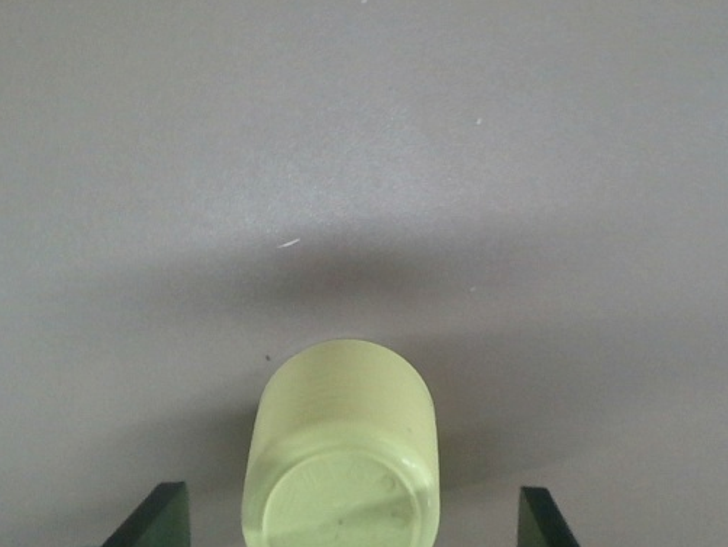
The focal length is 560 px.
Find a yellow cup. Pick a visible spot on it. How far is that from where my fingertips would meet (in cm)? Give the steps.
Where the fingertips would meet: at (359, 499), depth ≈ 16.4 cm
Yellow cup: at (340, 504), depth ≈ 15.5 cm
Forward = object depth - fingertip depth = 15.5 - 16.4 = -0.9 cm
Right of the fingertips ≈ -0.5 cm
Down from the fingertips ≈ -0.2 cm
Straight-line distance = sqrt(forward^2 + right^2 + down^2) = sqrt((-0.9)^2 + (-0.5)^2 + (-0.2)^2) = 1.0 cm
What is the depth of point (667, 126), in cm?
23.9
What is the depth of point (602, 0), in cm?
23.2
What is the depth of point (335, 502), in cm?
15.5
